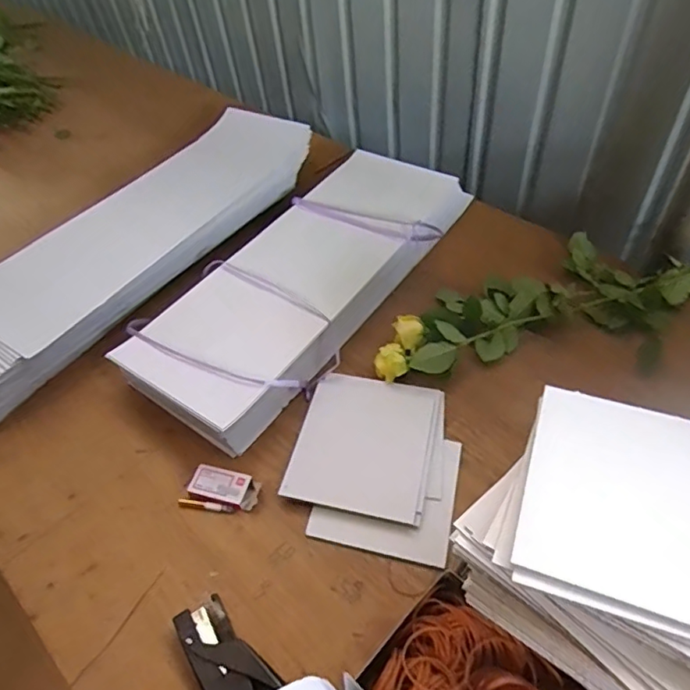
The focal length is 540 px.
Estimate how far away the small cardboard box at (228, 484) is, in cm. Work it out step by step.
Edge pixels: (188, 484), (257, 501)
True size across the line of sight ≈ 8.5 cm
Apparent size = √((257 − 188)² + (501 − 484)²) = 71 px
Distance from the camera = focal length × true size ÷ apparent size = 540 × 8.5 ÷ 71 = 64.6 cm
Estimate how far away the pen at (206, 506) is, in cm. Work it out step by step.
Edge pixels: (177, 501), (235, 511)
True size across the line of sight ≈ 6.9 cm
Apparent size = √((235 − 177)² + (511 − 501)²) = 59 px
Distance from the camera = focal length × true size ÷ apparent size = 540 × 6.9 ÷ 59 = 63.2 cm
